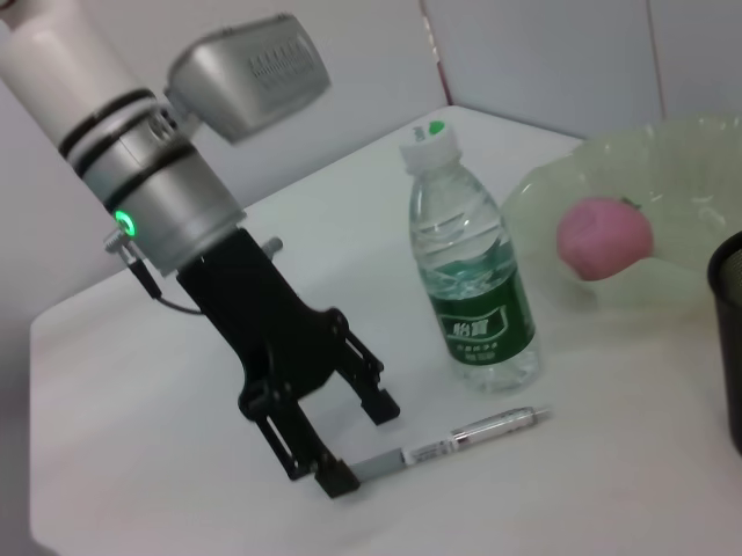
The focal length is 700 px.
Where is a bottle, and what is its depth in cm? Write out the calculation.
Pixel: (462, 246)
Edge pixels: (420, 271), (510, 244)
Apparent size = √((510 − 420)² + (271 − 244)²) = 94 px
Actual size ≈ 5.6 cm
Distance = focal length × actual size / apparent size = 700 × 5.6 / 94 = 41.7 cm
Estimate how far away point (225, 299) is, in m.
0.366
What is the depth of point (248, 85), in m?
0.343
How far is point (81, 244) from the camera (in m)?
0.846
